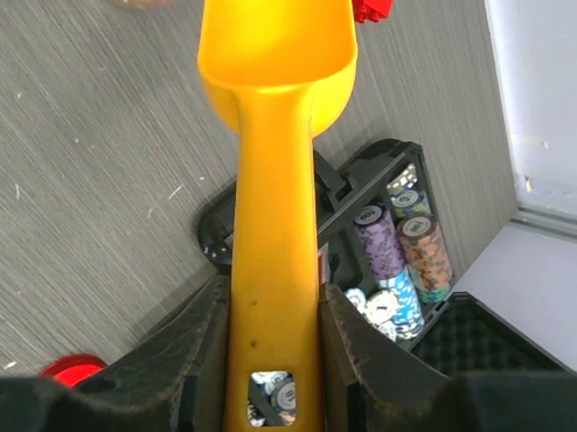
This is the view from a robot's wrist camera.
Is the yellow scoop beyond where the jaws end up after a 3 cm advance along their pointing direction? yep
